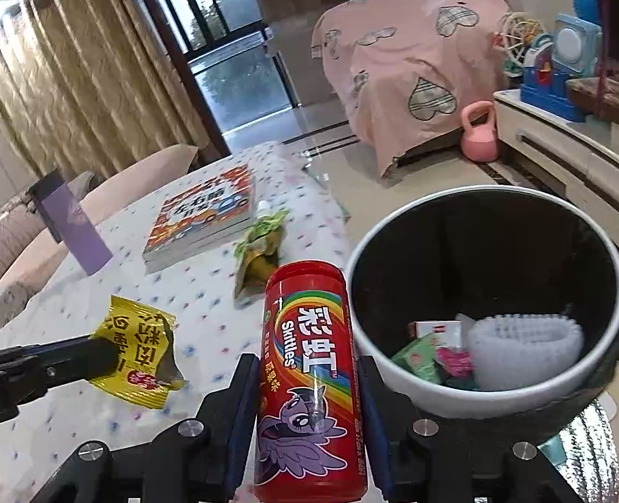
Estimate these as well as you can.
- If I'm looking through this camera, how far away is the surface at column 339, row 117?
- In camera coordinates, the surface at column 339, row 117 has a depth of 2653 mm.
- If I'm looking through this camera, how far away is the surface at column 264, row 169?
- In camera coordinates, the surface at column 264, row 169 has a depth of 571 mm.
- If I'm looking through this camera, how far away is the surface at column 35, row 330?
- In camera coordinates, the surface at column 35, row 330 has a depth of 443 mm.
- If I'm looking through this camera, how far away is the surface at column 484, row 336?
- In camera coordinates, the surface at column 484, row 336 has a depth of 213 mm.
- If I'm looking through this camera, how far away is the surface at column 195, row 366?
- In camera coordinates, the surface at column 195, row 366 has a depth of 265 mm.
